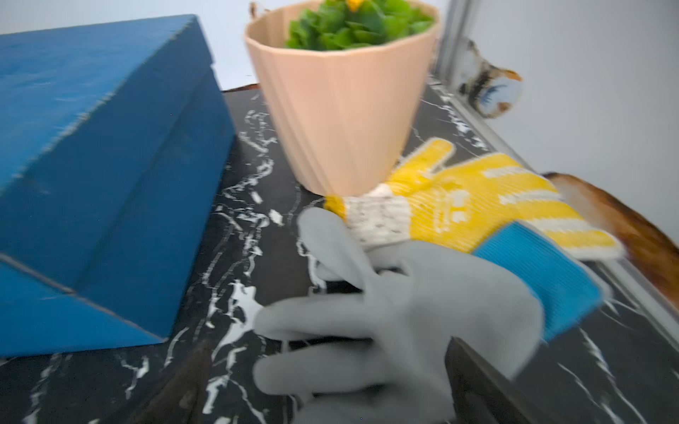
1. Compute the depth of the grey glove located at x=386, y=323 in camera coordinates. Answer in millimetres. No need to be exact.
127 millimetres
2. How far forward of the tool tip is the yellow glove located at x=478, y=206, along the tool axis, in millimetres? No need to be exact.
117 millimetres
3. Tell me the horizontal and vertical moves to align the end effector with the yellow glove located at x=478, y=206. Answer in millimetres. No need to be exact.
right 122 millimetres, up 6 millimetres
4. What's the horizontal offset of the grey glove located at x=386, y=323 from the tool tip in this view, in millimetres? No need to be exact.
right 29 millimetres
